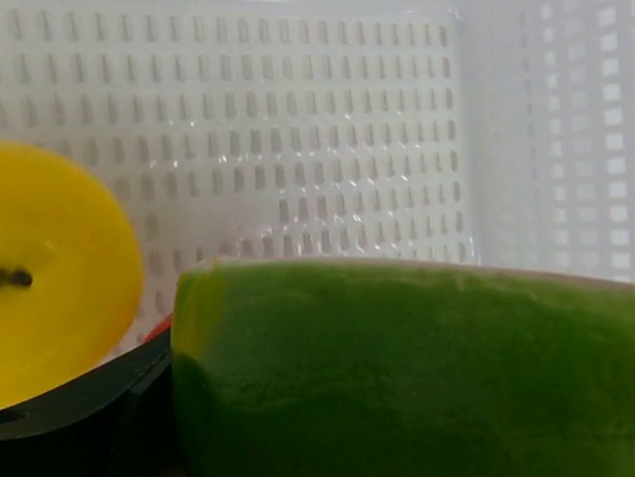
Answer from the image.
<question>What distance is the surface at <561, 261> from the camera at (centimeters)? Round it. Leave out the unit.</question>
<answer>26</answer>
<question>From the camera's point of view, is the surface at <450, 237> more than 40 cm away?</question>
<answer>no</answer>
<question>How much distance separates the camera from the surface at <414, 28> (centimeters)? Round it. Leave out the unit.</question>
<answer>26</answer>
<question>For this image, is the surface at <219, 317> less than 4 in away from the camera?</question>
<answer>yes</answer>
